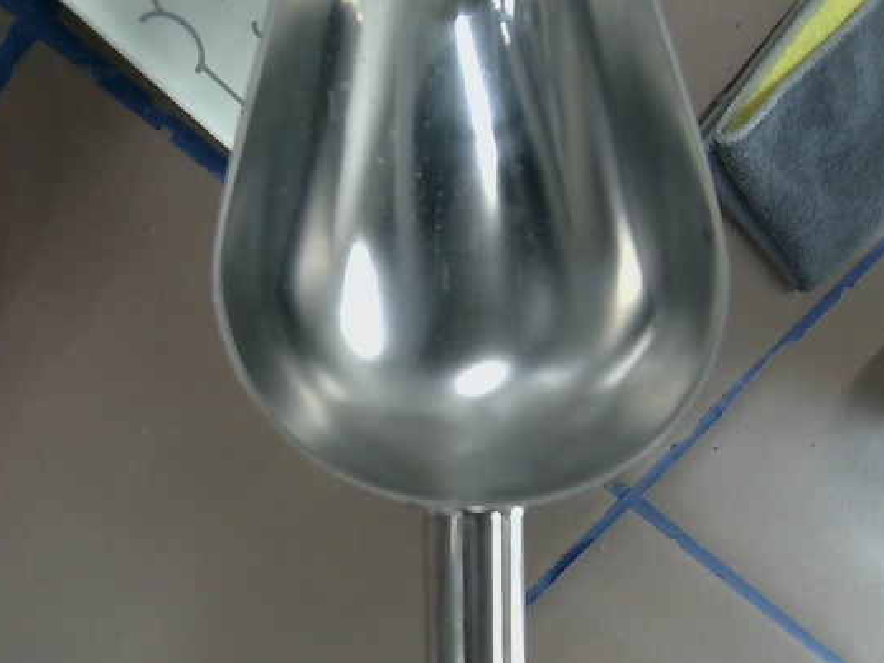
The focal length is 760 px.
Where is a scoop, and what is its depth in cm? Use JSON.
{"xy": [472, 246], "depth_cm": 11.9}
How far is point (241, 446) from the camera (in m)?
0.391
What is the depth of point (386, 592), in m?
0.458
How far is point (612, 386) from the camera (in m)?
0.126
